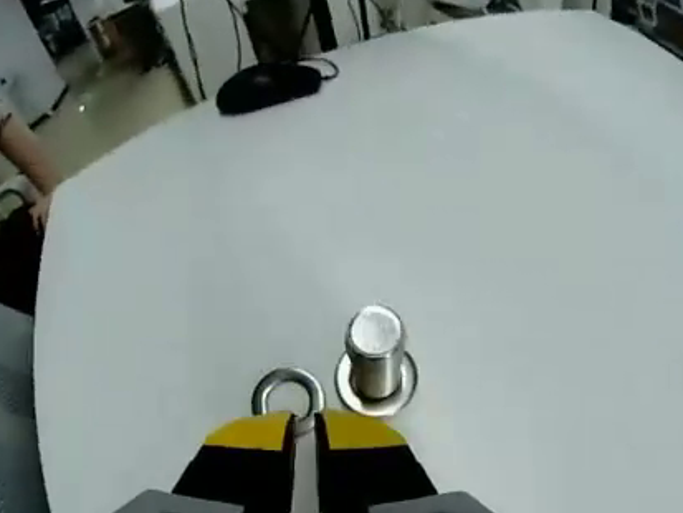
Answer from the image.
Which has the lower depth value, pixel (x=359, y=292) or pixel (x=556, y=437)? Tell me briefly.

Pixel (x=556, y=437) is in front.

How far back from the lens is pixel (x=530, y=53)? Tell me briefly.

Close to 373 mm.

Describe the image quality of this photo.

The photo is evenly lit but somewhat soft and low in detail, with wide-angle distortion that makes the table's edges look curved.

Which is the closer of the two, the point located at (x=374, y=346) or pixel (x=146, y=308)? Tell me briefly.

It looks like the point located at (x=374, y=346) is nearer.

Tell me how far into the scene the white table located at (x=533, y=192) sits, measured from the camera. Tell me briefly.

Approximately 223 mm.

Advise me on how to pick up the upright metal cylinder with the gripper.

Open the jaws around opposite sides of its upright shaft, close them firmly because the metal looks smooth, and lift straight up.

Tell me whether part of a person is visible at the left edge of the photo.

Yes, part of a person's arm and hand can be seen at the left edge.

